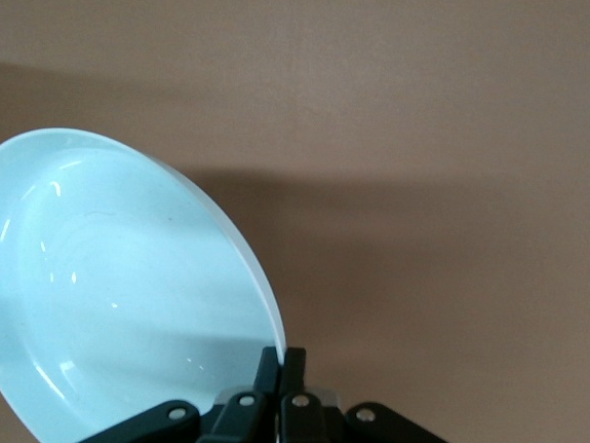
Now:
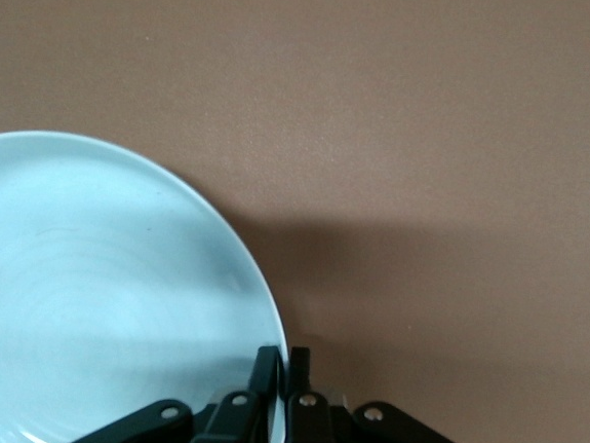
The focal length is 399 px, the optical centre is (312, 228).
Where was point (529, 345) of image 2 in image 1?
[461, 112]
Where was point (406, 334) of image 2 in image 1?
[394, 110]
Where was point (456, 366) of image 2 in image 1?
[421, 126]
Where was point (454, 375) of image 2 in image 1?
[421, 131]
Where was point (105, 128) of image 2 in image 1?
[227, 8]
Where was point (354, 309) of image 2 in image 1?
[366, 98]
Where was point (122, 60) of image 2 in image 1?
out of view
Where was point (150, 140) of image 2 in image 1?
[252, 12]
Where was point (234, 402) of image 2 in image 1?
on the gripper
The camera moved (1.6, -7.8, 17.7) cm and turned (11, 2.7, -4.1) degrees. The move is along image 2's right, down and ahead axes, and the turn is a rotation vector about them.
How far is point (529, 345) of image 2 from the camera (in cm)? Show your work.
Same point in image 1: (461, 112)
Lens distortion: small
Without the rotation = (461, 112) rotated by (-11, -2.7, 4.1) degrees = (440, 202)
Disparity in y = 202 - 345 = -143 px
Pixels from centre = 202 - 228 = -26 px
Depth = (focal length × move down - pixels from centre × move ahead) / disparity = (399 × (-7.8) - (-26) × 17.7) / (-143) = (-3112.2 - (-460.2)) / (-143) = -2652 / (-143) = 18.5 cm
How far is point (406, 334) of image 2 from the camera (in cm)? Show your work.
Same point in image 1: (394, 110)
Lens distortion: small
Without the rotation = (394, 110) rotated by (-11, -2.7, 4.1) degrees = (377, 196)
Disparity in y = 196 - 334 = -138 px
Pixels from centre = 196 - 228 = -32 px
Depth = (focal length × move down - pixels from centre × move ahead) / disparity = (399 × (-7.8) - (-32) × 17.7) / (-138) = (-3112.2 - (-566.4)) / (-138) = -2545.8 / (-138) = 18.4 cm
